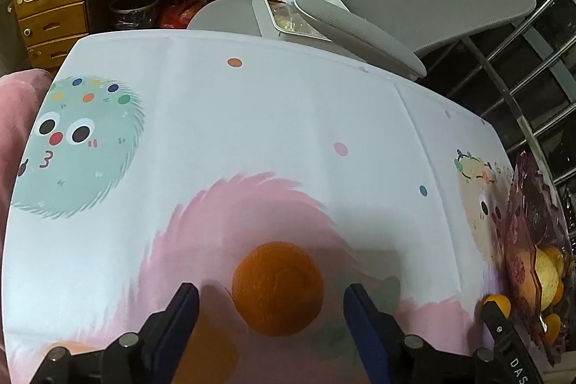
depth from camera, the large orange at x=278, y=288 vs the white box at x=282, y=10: closer
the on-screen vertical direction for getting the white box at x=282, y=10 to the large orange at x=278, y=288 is down
